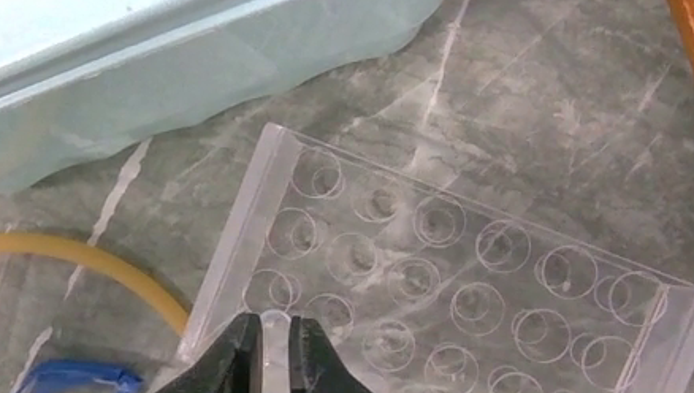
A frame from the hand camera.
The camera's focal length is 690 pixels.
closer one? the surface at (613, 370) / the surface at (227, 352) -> the surface at (227, 352)
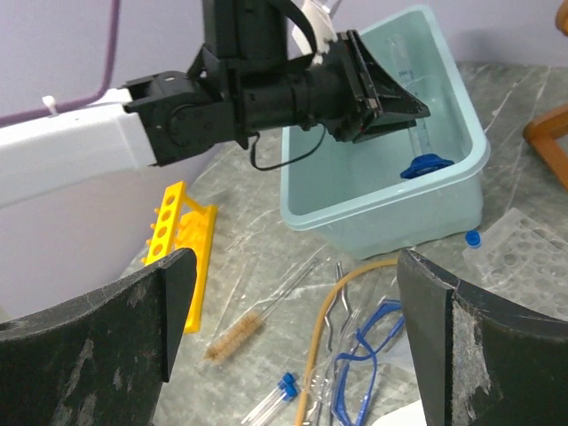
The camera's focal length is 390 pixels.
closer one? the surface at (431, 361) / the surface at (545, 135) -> the surface at (431, 361)
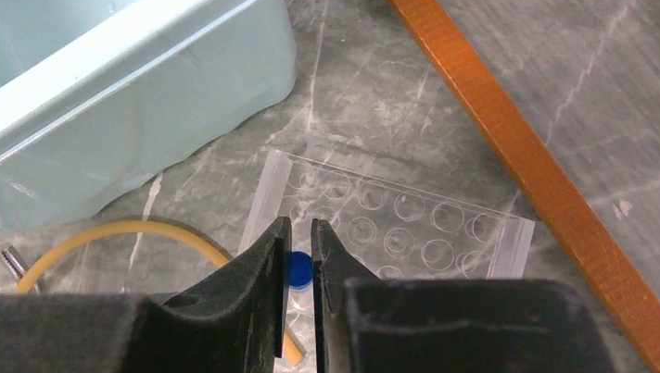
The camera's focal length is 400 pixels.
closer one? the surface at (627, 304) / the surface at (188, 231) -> the surface at (627, 304)
